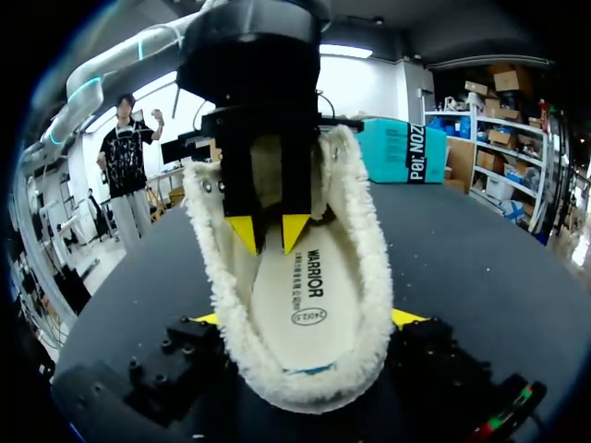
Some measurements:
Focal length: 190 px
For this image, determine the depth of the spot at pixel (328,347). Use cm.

7.2 cm

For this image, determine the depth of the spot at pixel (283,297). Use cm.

10.2 cm

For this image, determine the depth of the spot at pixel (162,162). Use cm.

237.3 cm

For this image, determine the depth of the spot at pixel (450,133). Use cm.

208.7 cm

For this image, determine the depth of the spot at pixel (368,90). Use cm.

271.2 cm

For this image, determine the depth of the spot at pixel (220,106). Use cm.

10.2 cm

